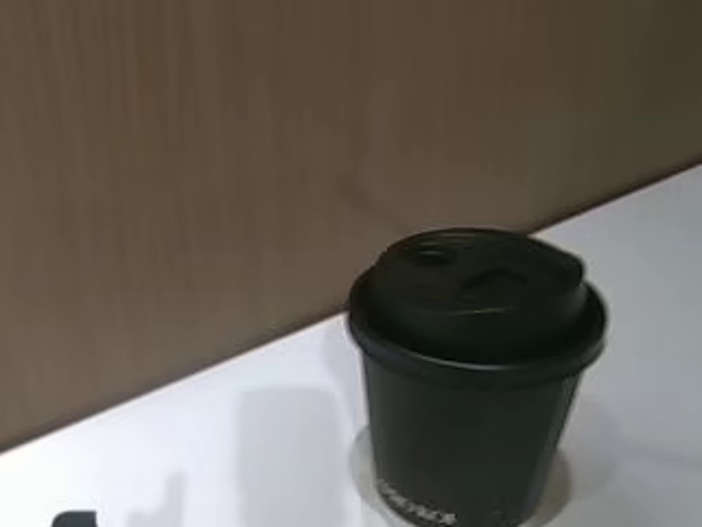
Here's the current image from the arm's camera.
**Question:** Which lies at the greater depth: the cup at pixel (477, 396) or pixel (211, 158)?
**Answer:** pixel (211, 158)

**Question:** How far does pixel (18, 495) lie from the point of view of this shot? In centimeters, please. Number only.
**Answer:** 34.7

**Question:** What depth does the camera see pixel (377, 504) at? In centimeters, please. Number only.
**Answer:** 34.5

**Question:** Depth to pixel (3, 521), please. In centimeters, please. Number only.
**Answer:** 33.3

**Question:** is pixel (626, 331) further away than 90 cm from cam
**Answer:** no

